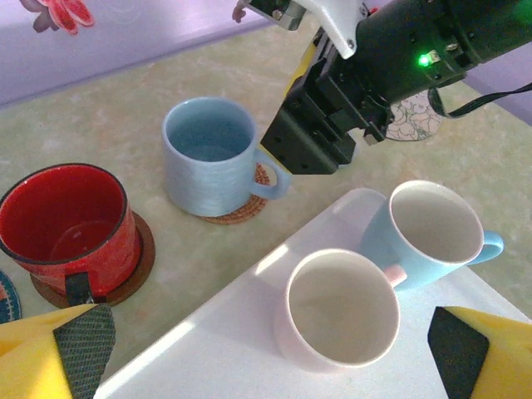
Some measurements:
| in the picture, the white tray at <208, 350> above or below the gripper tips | below |
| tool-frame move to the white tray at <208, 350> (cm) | left: 5, down: 18 and forward: 11 |
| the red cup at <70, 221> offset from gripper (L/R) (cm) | left: 19 |
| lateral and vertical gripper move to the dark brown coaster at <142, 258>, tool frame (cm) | left: 12 and down: 13 |
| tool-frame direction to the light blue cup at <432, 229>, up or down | down |
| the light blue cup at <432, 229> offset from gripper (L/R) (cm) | right: 16 |
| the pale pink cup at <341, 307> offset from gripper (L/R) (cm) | right: 6 |
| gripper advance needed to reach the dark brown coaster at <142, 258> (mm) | 175 |
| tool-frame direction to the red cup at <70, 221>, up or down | down |
